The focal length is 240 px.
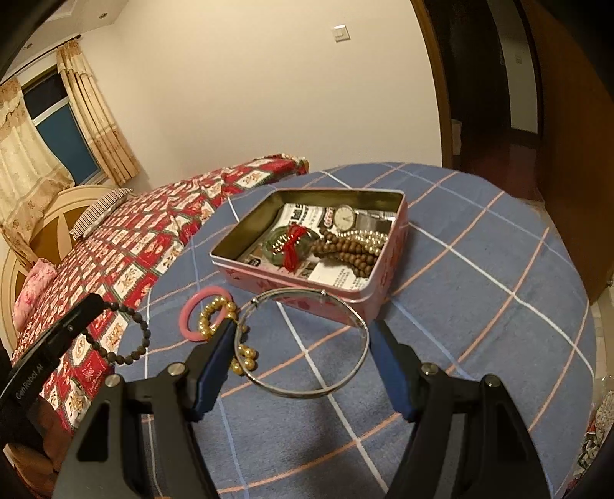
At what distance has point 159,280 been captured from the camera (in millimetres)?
335

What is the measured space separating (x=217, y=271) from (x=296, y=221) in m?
0.134

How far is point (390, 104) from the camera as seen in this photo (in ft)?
3.328

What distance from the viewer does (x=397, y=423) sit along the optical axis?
12.2cm

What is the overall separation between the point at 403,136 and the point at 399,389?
4.674 ft

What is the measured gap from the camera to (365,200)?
273 mm

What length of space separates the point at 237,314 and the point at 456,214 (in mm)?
288

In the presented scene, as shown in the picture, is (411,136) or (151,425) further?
(411,136)

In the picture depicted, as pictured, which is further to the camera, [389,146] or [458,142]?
[458,142]

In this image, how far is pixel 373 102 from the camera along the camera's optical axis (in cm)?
104.6

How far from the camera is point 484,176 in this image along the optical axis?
49.37 inches

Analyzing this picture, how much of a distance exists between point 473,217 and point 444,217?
0.040m

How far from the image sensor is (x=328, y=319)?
0.681ft

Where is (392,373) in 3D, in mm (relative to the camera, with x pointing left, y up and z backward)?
(-36, -43, -79)

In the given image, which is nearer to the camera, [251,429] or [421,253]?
[251,429]

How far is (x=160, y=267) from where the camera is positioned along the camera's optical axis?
1.301ft

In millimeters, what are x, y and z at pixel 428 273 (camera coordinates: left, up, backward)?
(-125, -11, -205)

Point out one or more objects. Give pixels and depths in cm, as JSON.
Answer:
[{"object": "tabletop", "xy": [479, 276], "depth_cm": 17.6}]
